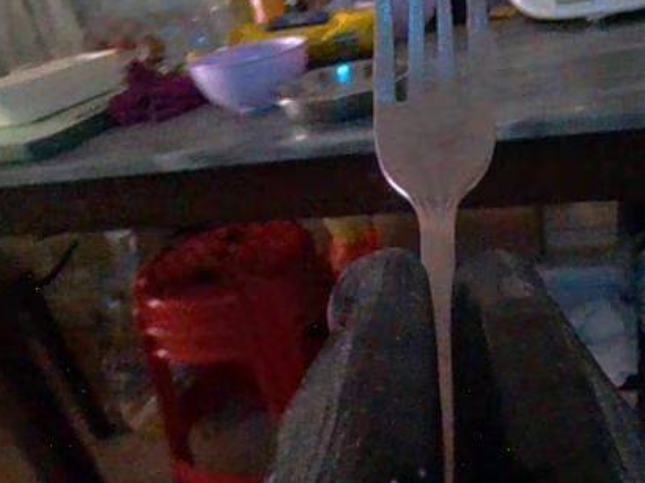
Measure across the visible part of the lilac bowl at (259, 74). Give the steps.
Actual size ≈ 12.2 cm
Opposite edges: (199, 87), (305, 65)
Size in the image = sqrt((305 - 199)^2 + (87 - 65)^2) = 108 px
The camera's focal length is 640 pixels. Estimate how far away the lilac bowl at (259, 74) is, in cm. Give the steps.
Distance = focal length * actual size / size in the image = 640 * 12.2 / 108 = 72.3 cm
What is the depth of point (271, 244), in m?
1.003
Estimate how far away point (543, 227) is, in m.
1.102
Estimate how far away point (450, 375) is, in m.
0.083
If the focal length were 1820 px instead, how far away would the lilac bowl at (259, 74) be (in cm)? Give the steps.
Distance = focal length * actual size / size in the image = 1820 * 12.2 / 108 = 205.6 cm
